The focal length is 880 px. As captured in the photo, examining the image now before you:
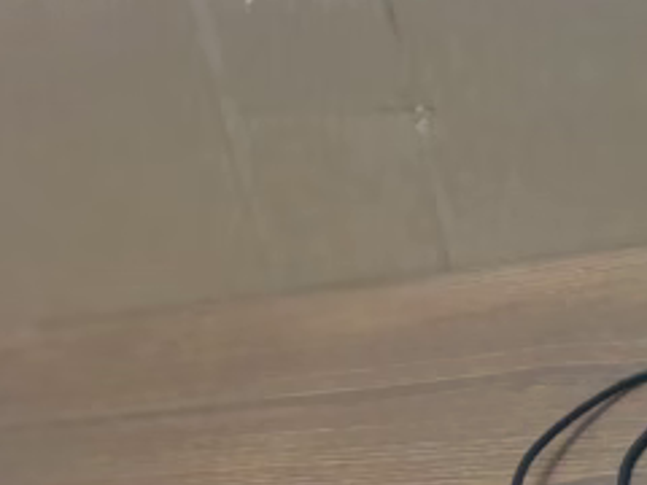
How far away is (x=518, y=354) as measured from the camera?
50.7cm

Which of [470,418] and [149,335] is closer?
[470,418]

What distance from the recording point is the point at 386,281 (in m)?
0.671

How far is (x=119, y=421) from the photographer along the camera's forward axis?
1.906 ft

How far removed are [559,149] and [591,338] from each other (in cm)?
15.3

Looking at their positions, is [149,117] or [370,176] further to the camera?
[149,117]

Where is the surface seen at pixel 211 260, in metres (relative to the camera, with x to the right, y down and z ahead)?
(-0.087, 0.015, 0.722)

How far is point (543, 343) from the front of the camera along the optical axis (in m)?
0.512

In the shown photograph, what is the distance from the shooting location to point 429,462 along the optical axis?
43.5 centimetres

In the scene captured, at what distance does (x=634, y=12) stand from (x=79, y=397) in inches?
18.04

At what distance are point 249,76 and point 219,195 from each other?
98mm

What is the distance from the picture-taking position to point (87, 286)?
0.773 m

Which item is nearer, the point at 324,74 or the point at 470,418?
the point at 470,418

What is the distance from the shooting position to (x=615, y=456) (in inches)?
15.49

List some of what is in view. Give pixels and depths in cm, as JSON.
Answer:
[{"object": "brown cardboard wall", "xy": [386, 36], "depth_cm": 60.7}]

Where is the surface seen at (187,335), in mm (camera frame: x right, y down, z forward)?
(-101, 72, 682)

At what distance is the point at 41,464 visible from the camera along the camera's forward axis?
0.558m

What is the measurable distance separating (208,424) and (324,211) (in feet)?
0.659
